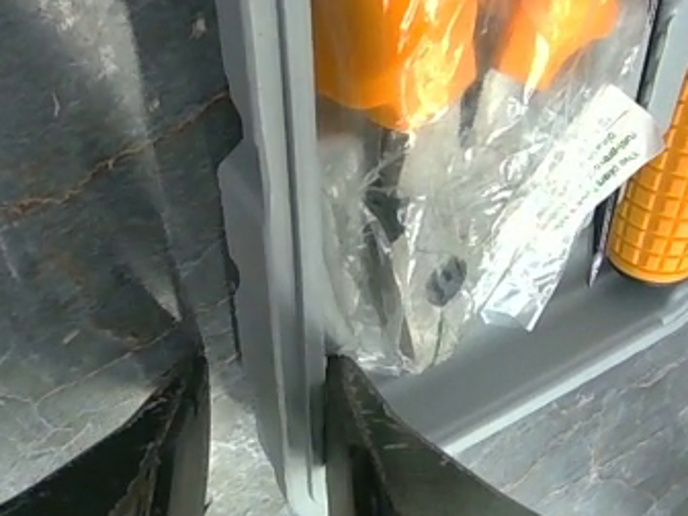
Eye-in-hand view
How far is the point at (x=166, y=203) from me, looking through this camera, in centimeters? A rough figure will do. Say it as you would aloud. Twelve centimetres
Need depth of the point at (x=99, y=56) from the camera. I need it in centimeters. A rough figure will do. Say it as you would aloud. Eleven centimetres
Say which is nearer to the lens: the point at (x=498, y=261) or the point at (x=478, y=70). The point at (x=478, y=70)
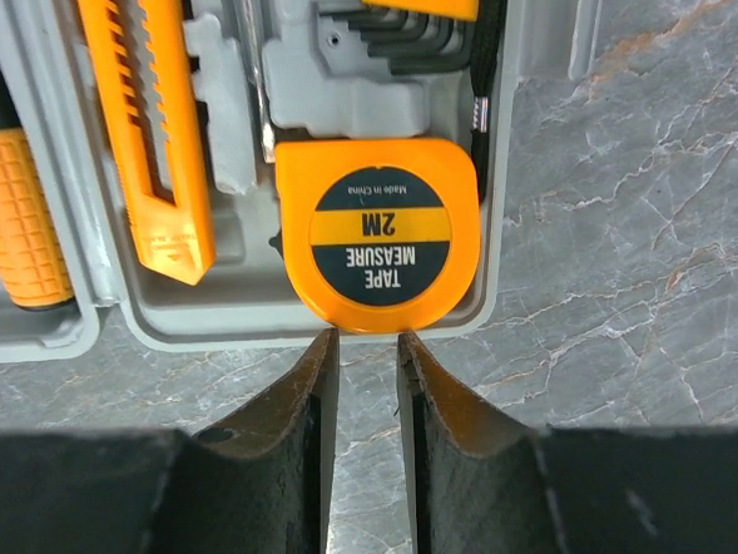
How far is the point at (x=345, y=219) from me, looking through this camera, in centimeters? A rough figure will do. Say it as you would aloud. Fourteen centimetres
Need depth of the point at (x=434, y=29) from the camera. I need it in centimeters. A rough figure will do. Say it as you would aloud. Fourteen centimetres
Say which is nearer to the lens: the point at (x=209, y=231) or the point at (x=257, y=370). The point at (x=209, y=231)
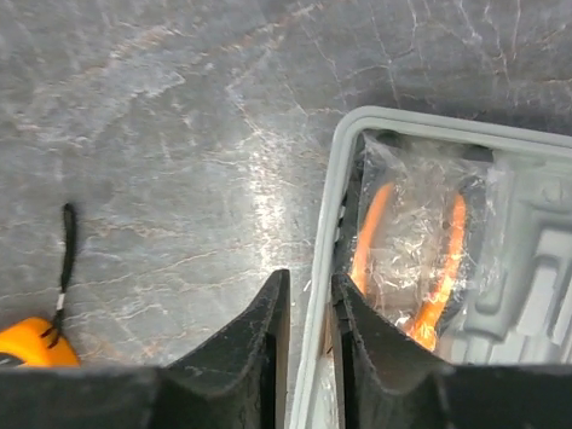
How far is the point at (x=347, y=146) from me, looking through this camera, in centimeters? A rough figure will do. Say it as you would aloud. Nineteen centimetres
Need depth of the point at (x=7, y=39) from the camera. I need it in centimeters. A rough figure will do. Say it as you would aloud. Twenty-four centimetres
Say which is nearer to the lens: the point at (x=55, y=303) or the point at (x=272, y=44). The point at (x=272, y=44)
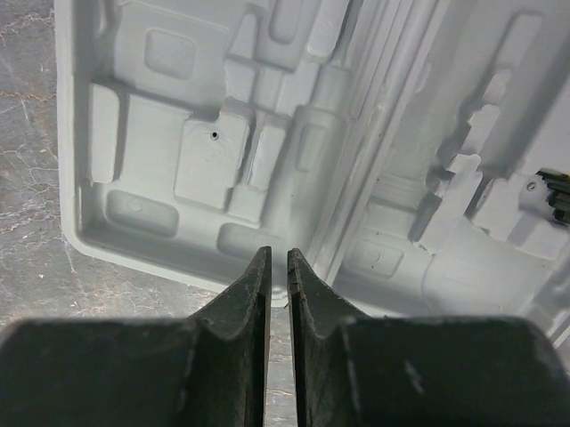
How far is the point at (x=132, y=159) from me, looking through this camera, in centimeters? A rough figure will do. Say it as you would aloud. Sixteen centimetres
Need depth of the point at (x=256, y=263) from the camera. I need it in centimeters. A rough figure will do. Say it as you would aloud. Twelve centimetres
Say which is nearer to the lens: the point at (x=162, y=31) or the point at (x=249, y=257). The point at (x=162, y=31)
